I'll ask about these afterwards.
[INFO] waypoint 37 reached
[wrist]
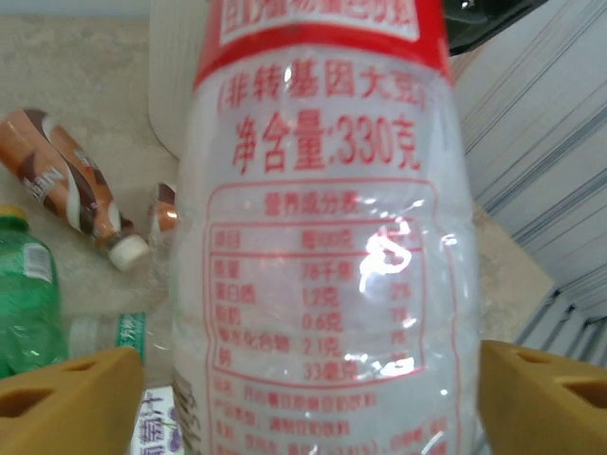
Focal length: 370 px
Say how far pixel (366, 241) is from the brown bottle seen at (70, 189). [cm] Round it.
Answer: Around 32 centimeters.
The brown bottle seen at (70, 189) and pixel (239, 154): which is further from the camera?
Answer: The brown bottle seen at (70, 189).
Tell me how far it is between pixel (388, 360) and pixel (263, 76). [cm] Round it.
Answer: Around 6 centimeters.
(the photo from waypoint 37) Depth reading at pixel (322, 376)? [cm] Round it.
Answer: Around 6 centimeters.
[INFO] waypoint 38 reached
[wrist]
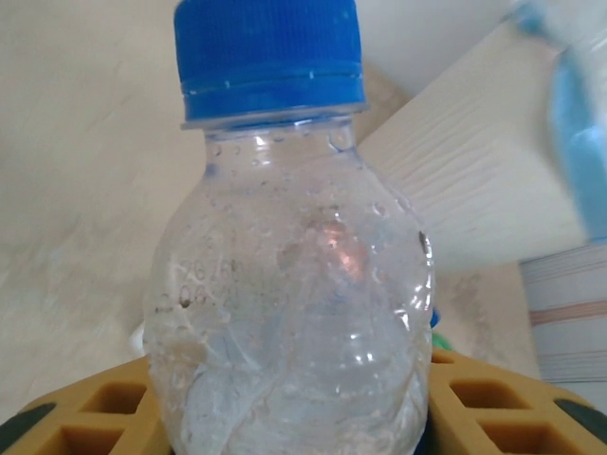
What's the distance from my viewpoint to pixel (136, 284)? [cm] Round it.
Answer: Around 29 centimeters.
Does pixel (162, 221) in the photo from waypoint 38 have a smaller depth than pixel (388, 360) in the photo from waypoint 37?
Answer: No.
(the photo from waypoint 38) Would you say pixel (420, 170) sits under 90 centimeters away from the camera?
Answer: Yes.
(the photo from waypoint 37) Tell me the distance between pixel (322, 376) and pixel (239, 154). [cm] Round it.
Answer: Around 4 centimeters.
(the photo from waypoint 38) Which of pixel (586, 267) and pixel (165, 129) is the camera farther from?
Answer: Pixel (586, 267).
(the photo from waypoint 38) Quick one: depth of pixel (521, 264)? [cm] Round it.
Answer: Around 79 centimeters.
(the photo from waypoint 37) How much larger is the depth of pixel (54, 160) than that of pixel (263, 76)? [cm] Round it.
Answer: Around 24 centimeters.
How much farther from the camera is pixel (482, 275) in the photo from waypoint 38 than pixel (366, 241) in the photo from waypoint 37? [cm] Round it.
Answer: 55 centimeters.
